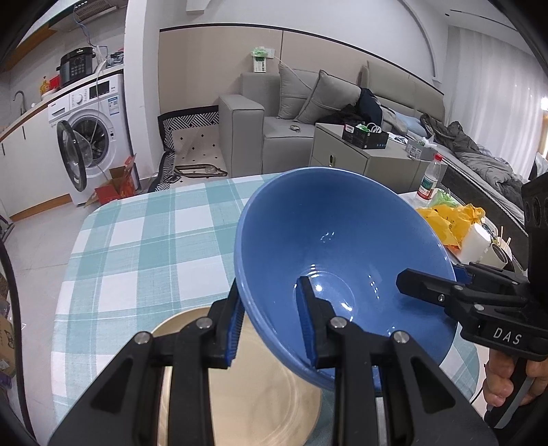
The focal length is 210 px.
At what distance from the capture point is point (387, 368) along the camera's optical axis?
0.197ft

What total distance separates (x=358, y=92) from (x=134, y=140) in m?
1.665

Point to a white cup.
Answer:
[476, 244]

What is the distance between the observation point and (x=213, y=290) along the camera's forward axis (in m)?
0.293

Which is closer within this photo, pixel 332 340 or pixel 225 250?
pixel 332 340

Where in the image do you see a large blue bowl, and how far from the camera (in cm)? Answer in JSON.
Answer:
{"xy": [329, 240], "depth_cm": 19.0}

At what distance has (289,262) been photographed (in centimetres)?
16.8

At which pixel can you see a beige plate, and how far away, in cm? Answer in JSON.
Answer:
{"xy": [247, 395], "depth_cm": 17.5}

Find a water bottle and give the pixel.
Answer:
(430, 178)

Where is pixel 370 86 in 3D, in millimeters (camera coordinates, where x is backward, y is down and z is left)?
(-1620, -1444, -1012)

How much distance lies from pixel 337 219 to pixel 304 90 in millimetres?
1611

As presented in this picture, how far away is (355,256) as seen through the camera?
18.9 cm

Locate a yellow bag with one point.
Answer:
(445, 220)

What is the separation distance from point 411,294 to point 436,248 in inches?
2.05

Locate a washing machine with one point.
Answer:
(89,124)

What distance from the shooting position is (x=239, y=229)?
0.110m

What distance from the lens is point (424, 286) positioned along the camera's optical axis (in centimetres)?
11.5

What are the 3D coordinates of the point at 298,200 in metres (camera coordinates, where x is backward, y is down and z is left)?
(-0.165, -0.022, -0.021)

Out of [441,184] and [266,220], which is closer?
[266,220]

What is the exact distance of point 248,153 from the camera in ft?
3.855

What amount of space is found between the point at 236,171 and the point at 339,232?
113.7cm

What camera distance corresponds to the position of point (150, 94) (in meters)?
1.050

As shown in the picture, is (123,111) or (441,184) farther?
(441,184)
